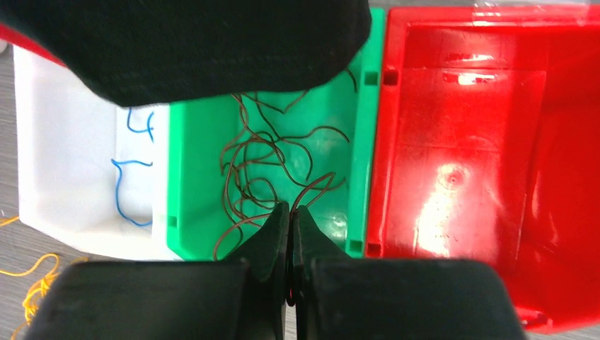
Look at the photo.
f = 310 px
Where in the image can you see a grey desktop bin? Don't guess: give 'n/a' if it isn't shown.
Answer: n/a
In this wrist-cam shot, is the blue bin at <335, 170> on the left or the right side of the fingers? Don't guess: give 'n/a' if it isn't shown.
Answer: n/a
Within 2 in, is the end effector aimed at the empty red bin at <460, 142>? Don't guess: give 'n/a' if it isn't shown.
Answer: no
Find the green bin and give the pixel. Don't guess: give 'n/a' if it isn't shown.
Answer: <361, 142>
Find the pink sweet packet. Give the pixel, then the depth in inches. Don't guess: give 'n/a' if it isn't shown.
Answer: n/a
